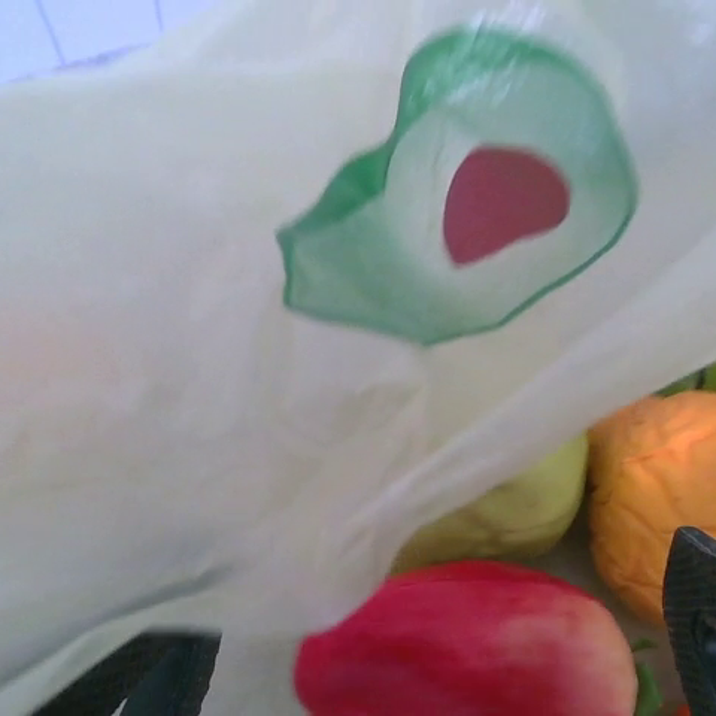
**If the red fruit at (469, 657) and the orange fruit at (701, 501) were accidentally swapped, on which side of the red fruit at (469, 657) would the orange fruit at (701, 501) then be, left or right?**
left

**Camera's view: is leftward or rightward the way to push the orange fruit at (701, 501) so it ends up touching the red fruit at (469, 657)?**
leftward

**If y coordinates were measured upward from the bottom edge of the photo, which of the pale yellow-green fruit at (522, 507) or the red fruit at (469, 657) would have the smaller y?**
the red fruit

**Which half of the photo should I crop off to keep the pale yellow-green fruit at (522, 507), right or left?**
left

